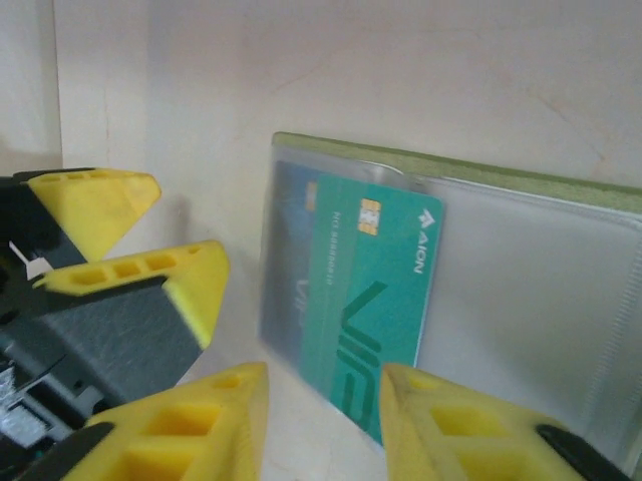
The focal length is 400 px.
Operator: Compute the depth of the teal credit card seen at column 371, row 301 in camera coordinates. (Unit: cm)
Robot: Approximately 14.1 centimeters.
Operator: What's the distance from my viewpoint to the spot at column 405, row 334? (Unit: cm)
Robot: Its depth is about 13.1 centimeters.
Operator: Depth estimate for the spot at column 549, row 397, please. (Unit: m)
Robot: Close to 0.100 meters.
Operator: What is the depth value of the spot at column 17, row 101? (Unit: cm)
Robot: 50.5 centimeters, roughly.
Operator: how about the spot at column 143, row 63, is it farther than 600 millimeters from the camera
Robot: No.
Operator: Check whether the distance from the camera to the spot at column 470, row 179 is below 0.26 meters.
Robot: Yes.
